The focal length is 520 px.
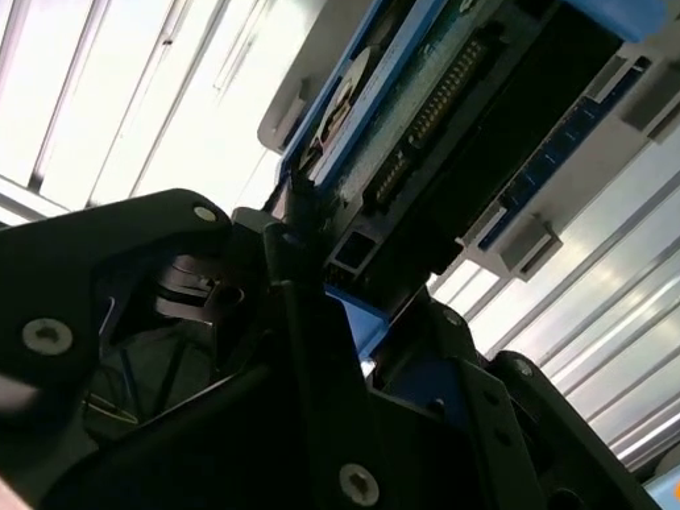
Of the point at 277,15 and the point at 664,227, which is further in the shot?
the point at 664,227

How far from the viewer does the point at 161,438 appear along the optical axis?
0.067 meters

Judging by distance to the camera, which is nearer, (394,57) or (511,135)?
(511,135)

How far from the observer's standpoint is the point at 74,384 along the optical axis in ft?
0.212

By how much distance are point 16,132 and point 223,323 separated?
0.991 ft

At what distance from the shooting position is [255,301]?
0.115 meters

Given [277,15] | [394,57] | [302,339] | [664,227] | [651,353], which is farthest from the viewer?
[651,353]

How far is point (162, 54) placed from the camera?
12.08 inches

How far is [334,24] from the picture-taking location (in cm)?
29.3

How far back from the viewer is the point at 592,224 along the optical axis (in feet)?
1.211

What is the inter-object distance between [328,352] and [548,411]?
0.182 ft

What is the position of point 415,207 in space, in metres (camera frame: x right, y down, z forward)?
(0.016, -0.010, 0.115)

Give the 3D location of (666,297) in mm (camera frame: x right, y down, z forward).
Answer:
(242, 31, 399)

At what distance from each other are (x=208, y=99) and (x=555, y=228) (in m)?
0.244

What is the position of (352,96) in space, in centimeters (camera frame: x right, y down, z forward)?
(0.4, -5.2, 17.1)

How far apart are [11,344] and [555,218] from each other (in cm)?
34.9

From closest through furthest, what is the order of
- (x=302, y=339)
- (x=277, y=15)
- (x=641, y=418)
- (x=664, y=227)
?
(x=302, y=339) → (x=277, y=15) → (x=664, y=227) → (x=641, y=418)

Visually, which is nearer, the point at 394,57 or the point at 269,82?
the point at 394,57

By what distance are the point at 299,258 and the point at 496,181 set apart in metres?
0.045

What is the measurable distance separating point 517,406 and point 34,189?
35.4 cm

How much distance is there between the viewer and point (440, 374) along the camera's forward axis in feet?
0.357

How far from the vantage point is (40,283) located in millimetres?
74

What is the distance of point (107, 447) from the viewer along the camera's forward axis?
0.064 metres
